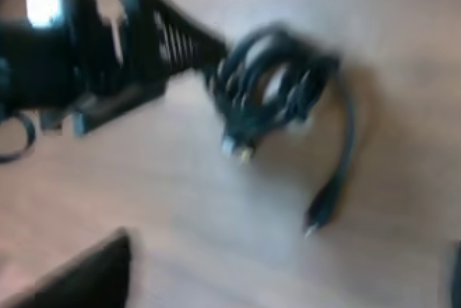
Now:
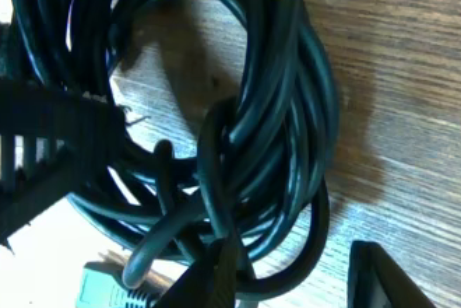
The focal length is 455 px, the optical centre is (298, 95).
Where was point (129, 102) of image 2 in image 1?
[223, 161]
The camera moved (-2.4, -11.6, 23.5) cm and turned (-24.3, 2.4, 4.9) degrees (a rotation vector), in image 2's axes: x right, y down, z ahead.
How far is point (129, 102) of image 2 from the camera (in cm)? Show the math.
Same point in image 1: (223, 161)
Lens distortion: small
With the camera's turn undone = (223, 161) rotated by (24.3, -2.4, -4.9) degrees = (198, -28)
Shift in y = -28 - 102 = -130 px
Pixels from centre = -28 - 95 = -123 px
Depth = (focal length * move down - pixels from centre * move ahead) / shift = (455 * (-11.6) - (-123) * 23.5) / (-130) = (-5278 - (-2890.5)) / (-130) = -2387.5 / (-130) = 18.4 cm
